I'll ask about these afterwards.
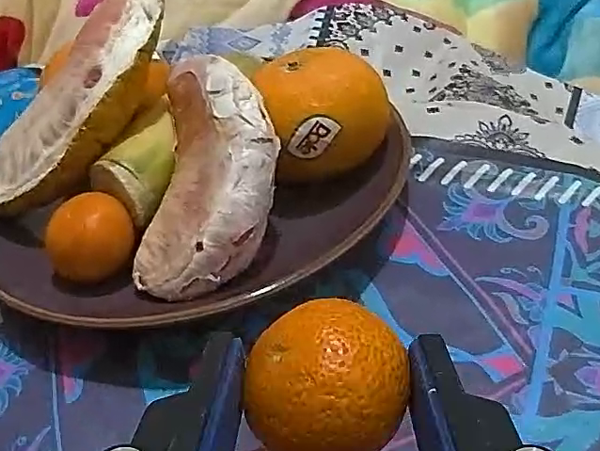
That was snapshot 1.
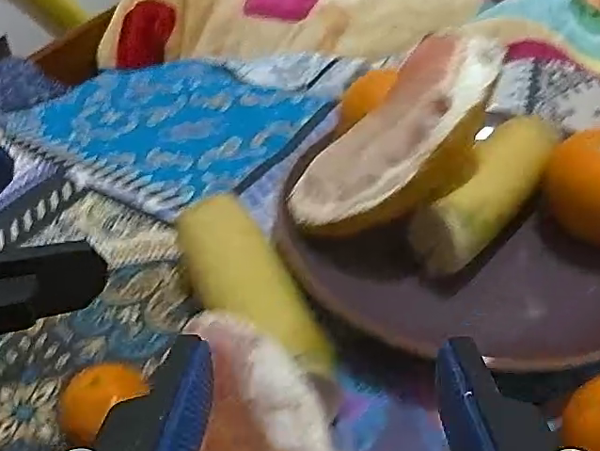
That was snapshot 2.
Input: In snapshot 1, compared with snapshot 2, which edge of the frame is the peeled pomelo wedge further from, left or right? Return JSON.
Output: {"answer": "right"}
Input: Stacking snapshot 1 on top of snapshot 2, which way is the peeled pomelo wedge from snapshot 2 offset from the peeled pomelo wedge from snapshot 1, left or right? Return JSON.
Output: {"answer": "right"}
